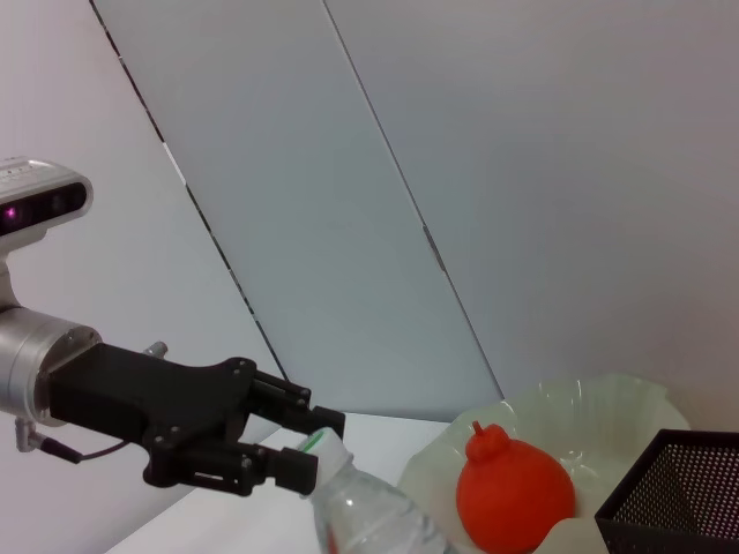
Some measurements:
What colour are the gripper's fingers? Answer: Black
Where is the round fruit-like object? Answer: It is in the pale bowl with the wavy rim.
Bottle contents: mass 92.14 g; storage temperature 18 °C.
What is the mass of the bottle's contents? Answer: 92.14 g
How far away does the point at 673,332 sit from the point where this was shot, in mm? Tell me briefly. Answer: Around 501 mm.
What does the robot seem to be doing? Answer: The robot arm seems to be gripping a plastic bottle by its top to move it.
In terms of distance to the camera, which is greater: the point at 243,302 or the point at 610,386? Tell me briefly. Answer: The point at 243,302 is further.
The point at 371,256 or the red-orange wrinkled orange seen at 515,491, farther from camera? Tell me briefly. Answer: It would be the point at 371,256.
